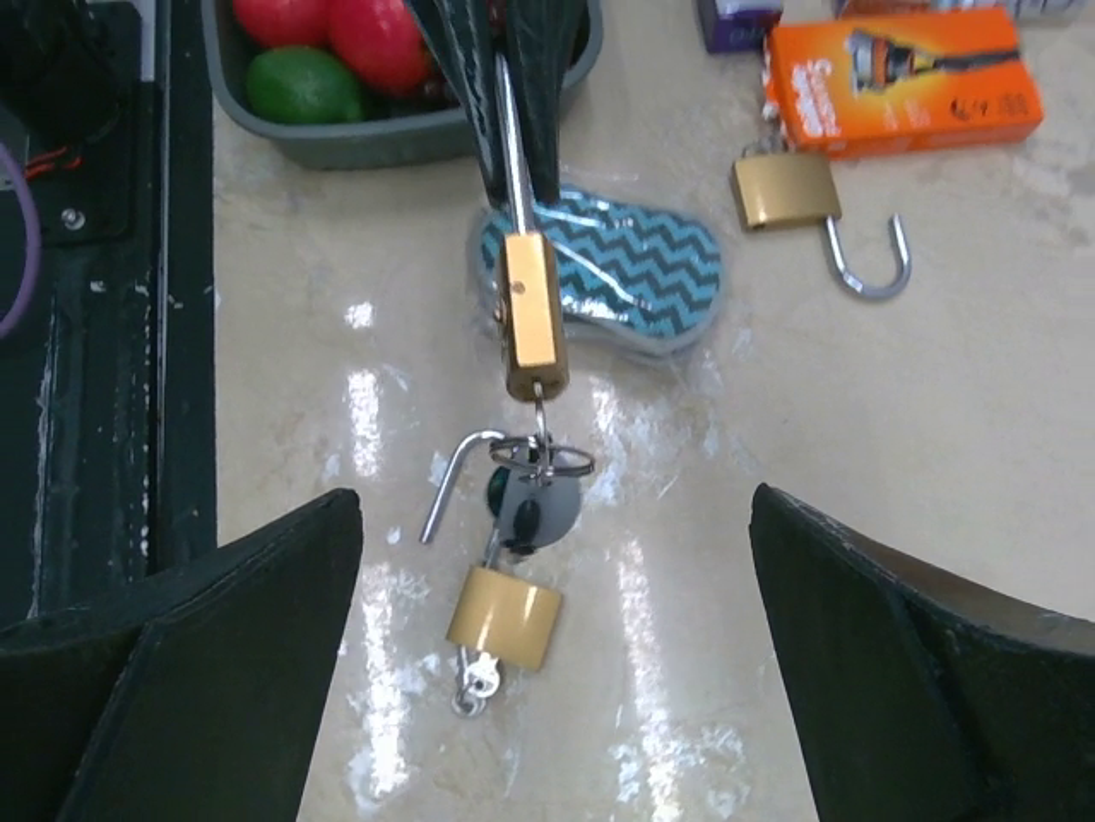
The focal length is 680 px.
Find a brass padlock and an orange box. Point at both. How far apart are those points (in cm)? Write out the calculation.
Brass padlock: at (503, 617), depth ≈ 37.9 cm
Orange box: at (892, 84), depth ≈ 46.7 cm
Offset across the image ≈ 43.6 cm
Depth offset = 46.7 − 37.9 = 8.8 cm
Straight-line distance = √(offset across the image² + depth offset²) = √(43.6² + 8.8²) = 44.5 cm
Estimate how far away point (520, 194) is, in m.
0.138
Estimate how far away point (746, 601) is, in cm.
39.8
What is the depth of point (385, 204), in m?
0.466
